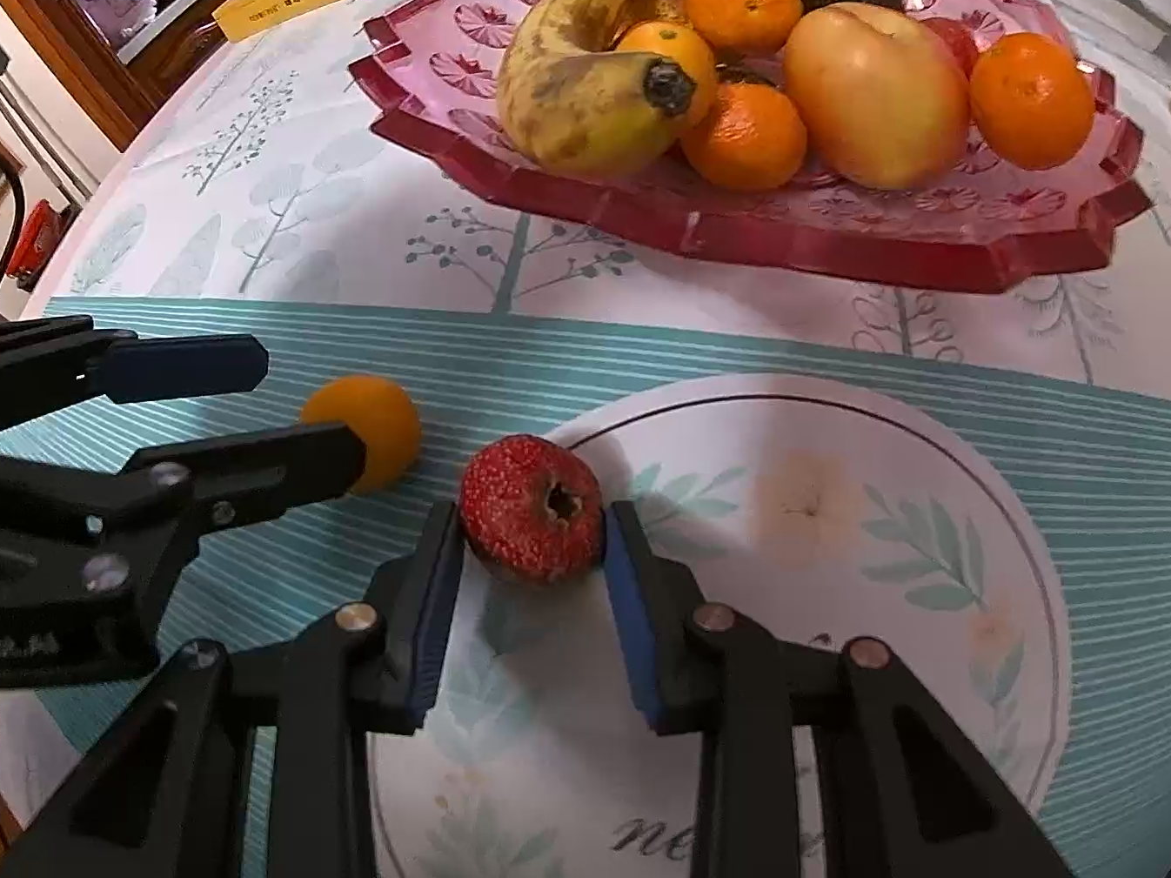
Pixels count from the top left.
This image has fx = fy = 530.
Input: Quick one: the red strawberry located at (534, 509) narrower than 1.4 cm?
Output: no
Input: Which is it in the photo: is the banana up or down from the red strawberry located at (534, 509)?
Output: up
